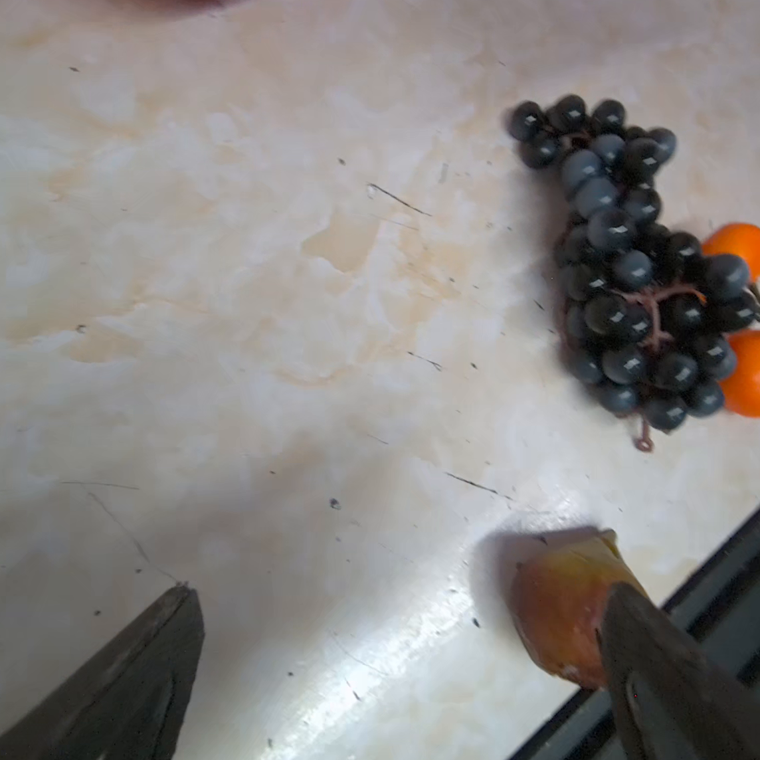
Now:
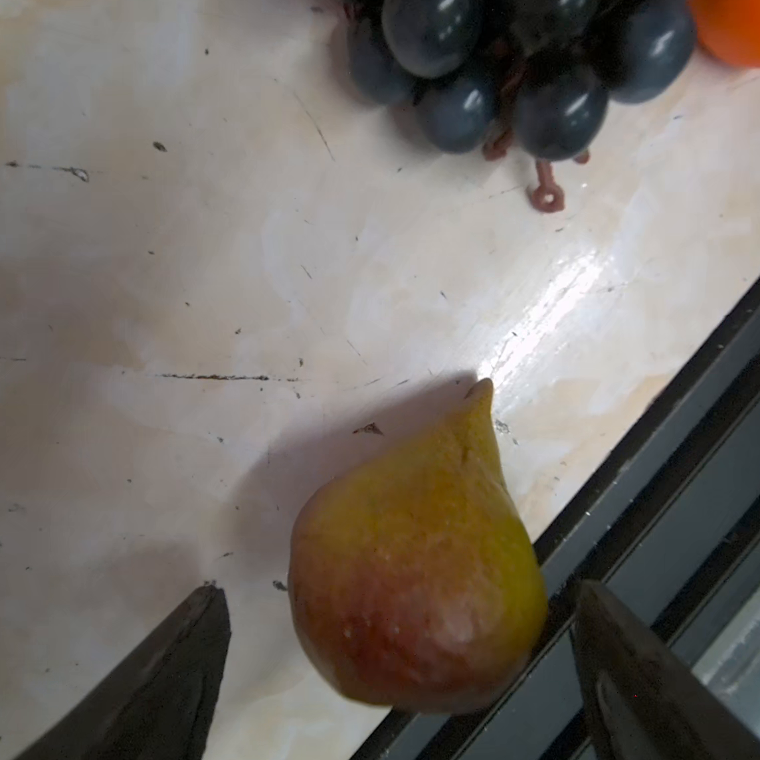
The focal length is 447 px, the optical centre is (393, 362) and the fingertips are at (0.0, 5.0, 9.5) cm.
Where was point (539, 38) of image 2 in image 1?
[666, 385]
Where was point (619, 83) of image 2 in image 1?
[692, 408]
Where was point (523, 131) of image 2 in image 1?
[648, 414]
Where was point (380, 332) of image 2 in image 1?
[554, 486]
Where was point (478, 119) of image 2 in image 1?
[629, 403]
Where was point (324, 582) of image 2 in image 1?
[565, 592]
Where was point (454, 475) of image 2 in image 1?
[615, 562]
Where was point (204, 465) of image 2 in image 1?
[453, 530]
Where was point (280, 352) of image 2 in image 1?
[505, 480]
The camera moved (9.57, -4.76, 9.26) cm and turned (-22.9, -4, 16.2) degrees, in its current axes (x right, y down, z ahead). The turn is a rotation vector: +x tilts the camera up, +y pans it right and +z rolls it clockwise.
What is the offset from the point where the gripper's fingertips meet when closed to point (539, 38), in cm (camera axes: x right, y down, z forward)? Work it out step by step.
Same point in image 1: (666, 385)
Lens distortion: small
Without the rotation = (666, 385) rotated by (22.9, 4, -16.2) degrees = (710, 101)
Disparity in x = 710 − 539 = 171 px
Pixels from centre = 710 − 393 = 317 px
Depth = (focal length × move right − pixels from centre × move ahead) ÷ disparity = (447 × 9.57 − 317 × 9.26) ÷ 171 = (4277.79 − 2935.42) ÷ 171 = 1342.37 ÷ 171 = 7.9 cm
Right of the camera ≈ 2.5 cm
Down from the camera ≈ -5.3 cm
Offset = (right, down, depth) − fingertips = (2.5, -5.3, 7.9) − (0.0, 5.0, 9.5) = (2.5, -10.3, -1.6) cm
Between the fingers? no
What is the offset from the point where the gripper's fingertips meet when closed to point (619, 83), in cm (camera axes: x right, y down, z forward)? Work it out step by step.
Same point in image 1: (692, 408)
Lens distortion: small
Without the rotation = (692, 408) rotated by (22.9, 4, -16.2) degrees = (741, 120)
Disparity in x = 741 − 619 = 122 px
Pixels from centre = 741 − 393 = 348 px
Depth = (focal length × move right − pixels from centre × move ahead) ÷ disparity = (447 × 9.57 − 348 × 9.26) ÷ 122 = (4277.79 − 3222.48) ÷ 122 = 1055.31 ÷ 122 = 8.7 cm
Right of the camera ≈ 4.4 cm
Down from the camera ≈ -5.1 cm
Offset = (right, down, depth) − fingertips = (4.4, -5.1, 8.7) − (0.0, 5.0, 9.5) = (4.4, -10.1, -0.8) cm
Between the fingers? no
